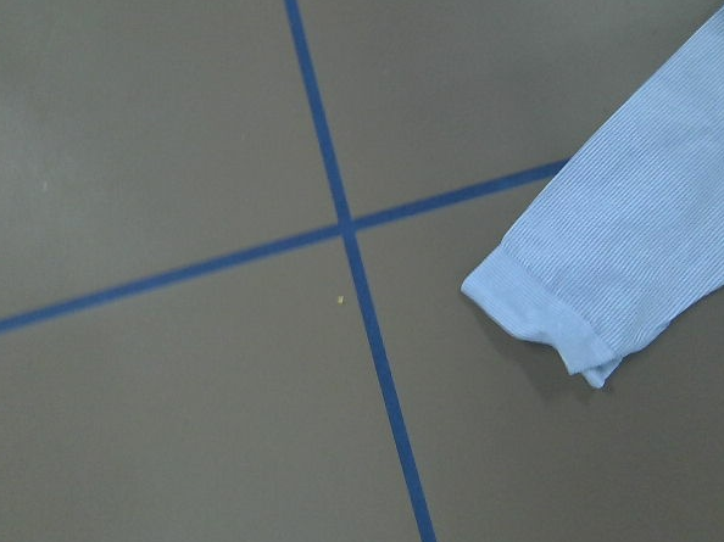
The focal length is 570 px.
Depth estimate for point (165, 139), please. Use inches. 17.1 inches
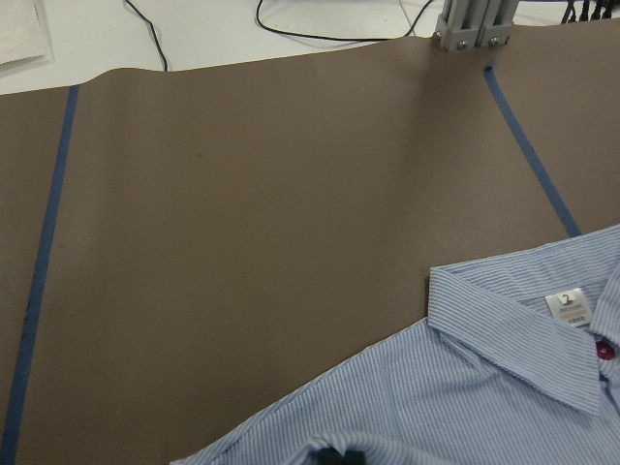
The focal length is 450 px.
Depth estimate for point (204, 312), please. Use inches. 12.2 inches
